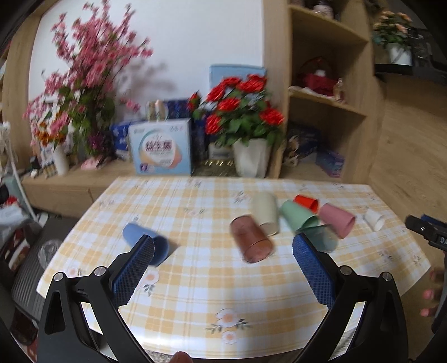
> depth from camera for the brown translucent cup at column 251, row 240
321 mm
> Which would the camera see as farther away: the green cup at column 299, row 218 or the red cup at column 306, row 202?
the red cup
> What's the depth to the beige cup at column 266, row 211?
411 mm
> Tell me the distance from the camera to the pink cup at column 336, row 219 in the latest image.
387 mm
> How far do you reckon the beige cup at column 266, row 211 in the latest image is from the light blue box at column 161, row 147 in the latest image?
532 mm
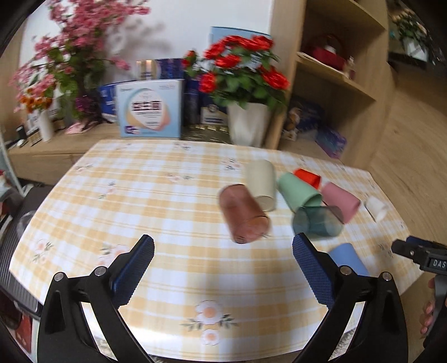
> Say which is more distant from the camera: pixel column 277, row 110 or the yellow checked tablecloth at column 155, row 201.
pixel column 277, row 110
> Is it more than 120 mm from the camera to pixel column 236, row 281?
yes
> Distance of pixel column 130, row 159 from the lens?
465 mm
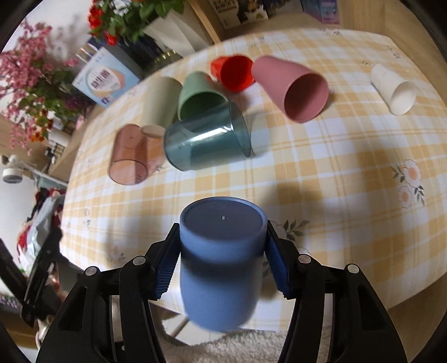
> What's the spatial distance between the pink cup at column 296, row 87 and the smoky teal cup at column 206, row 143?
160 mm
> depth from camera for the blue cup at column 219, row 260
84 mm
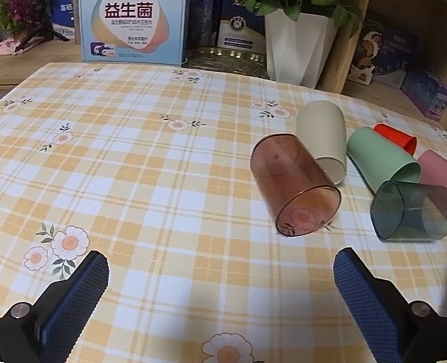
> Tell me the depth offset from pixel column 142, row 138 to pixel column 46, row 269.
-156 mm
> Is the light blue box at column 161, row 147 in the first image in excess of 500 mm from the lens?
yes
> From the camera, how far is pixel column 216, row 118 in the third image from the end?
804 mm
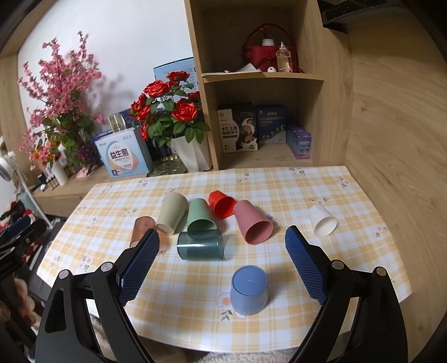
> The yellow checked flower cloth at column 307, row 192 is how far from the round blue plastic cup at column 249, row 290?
405 mm
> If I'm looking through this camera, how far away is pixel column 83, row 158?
973 mm
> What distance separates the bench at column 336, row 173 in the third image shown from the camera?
165 mm
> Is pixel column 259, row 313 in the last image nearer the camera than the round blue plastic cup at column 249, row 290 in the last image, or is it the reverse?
the round blue plastic cup at column 249, row 290 in the last image
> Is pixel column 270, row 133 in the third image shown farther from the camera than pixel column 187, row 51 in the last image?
no
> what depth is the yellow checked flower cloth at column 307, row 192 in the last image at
510 mm
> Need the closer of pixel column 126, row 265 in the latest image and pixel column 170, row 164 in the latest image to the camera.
pixel column 126, row 265 in the latest image
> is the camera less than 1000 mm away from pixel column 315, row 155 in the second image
yes
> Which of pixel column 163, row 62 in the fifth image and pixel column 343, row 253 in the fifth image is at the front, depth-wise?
pixel column 343, row 253 in the fifth image
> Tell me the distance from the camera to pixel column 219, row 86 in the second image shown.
458 mm
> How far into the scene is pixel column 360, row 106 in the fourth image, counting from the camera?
542 mm
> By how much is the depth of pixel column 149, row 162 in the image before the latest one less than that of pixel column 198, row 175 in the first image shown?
421 mm
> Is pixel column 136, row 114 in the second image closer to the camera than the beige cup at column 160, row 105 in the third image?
no
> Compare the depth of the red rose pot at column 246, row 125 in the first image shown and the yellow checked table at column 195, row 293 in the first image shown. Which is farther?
the red rose pot
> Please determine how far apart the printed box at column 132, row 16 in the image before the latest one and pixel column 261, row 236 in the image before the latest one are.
582 mm
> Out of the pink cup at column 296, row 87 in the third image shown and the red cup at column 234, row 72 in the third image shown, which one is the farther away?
the red cup
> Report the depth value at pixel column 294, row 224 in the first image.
401 mm
